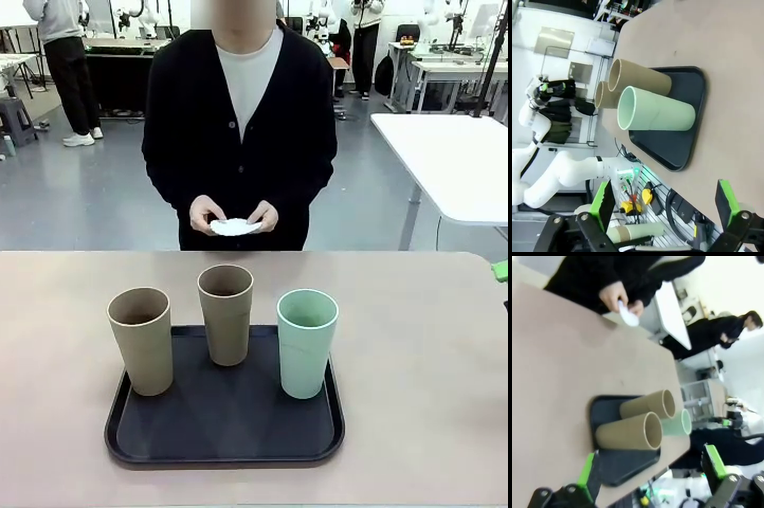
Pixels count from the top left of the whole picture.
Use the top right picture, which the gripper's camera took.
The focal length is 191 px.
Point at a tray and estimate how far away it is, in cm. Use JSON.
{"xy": [693, 105], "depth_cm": 44.1}
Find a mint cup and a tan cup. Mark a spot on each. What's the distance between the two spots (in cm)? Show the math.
Mint cup: at (656, 116), depth ≈ 36.7 cm
Tan cup: at (640, 79), depth ≈ 46.0 cm
Offset in the image plane ≈ 10.9 cm
Depth offset = 46.0 - 36.7 = 9.3 cm
Total distance = √(offset in the image plane² + depth offset²) = √(10.9² + 9.3²) = 14.3 cm
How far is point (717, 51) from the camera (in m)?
0.386
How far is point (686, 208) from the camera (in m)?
0.619
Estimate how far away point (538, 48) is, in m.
3.177
